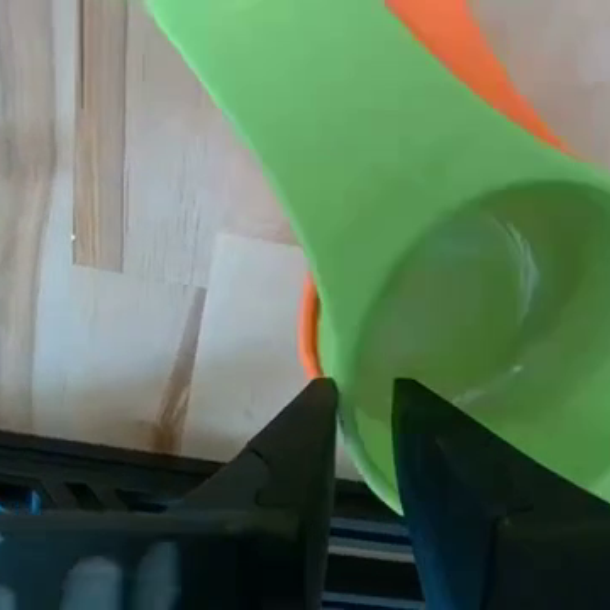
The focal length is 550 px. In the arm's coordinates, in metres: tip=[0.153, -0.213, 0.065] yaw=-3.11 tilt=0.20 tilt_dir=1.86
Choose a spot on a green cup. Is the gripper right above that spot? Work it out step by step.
Green cup: pixel (504, 265)
Spot straight below the gripper: (339, 240)
Error right in the image ~ 0.038 m
Error up in the image ~ 0.011 m (measured in the arm's xy plane; from this camera angle, the point appears below the landing spot)
Image right, in the arm's axes = (cos(yaw), sin(yaw)) = (cos(-3.11), sin(-3.11)) = (-1.000, -0.032)
Image up, in the arm's axes = (-sin(yaw), cos(yaw)) = (0.032, -1.000)
Move = error right * image right + error up * image up = 0.038 * (-1.000, -0.032) + 0.011 * (0.032, -1.000) = (-0.038, -0.012) m
Goal = tip + move = (0.153, -0.213) + (-0.038, -0.012) = (0.115, -0.225) m
Length of the move = sqrt((-0.038)**2 + (-0.012)**2) = 0.040 m
Lined up (within 0.02 m)? 0.040 >= 0.02, so no
